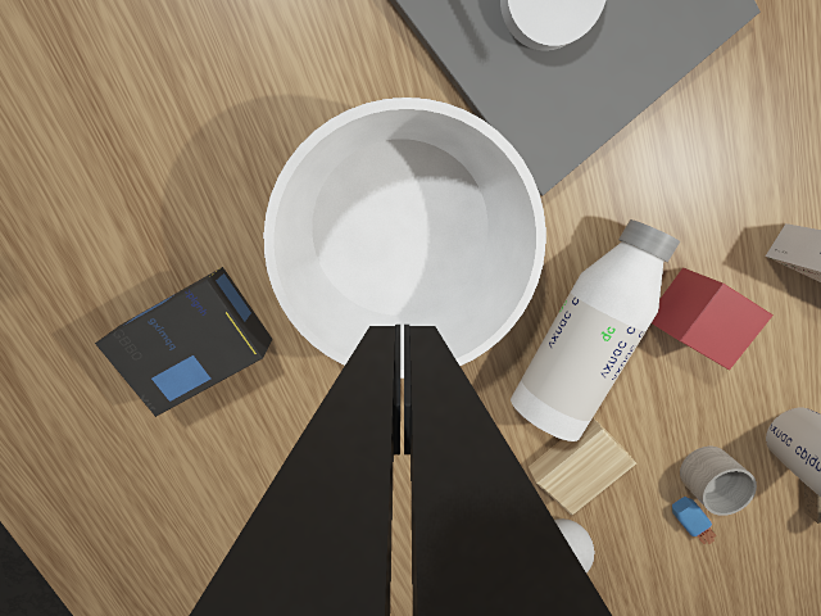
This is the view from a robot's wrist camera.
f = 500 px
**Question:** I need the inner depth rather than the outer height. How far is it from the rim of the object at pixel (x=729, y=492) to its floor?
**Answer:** Roughly 2.2 centimetres.

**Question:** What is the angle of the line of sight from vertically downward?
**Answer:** Roughly 18°.

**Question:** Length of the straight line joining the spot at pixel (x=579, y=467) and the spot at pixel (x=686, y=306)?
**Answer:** Roughly 12.7 centimetres.

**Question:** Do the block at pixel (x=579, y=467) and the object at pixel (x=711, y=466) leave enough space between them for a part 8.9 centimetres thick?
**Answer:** No.

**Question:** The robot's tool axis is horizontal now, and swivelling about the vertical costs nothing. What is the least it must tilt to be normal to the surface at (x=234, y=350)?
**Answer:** Roughly 90°.

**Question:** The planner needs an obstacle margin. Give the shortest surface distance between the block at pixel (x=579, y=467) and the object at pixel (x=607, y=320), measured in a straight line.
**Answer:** Roughly 1.6 centimetres.

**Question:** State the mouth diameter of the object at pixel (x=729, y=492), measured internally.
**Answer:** Roughly 3.5 centimetres.

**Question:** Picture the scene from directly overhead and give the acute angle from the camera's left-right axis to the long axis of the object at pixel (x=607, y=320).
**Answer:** Roughly 65°.

